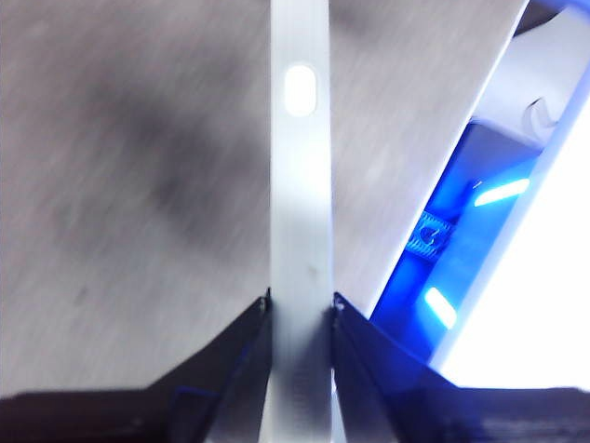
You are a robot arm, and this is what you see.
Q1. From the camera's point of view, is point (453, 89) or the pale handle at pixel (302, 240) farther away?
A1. Point (453, 89).

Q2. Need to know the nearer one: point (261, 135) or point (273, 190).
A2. Point (273, 190).

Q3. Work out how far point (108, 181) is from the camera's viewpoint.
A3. About 24.3 cm.

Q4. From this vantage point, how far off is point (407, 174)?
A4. About 23.2 cm.

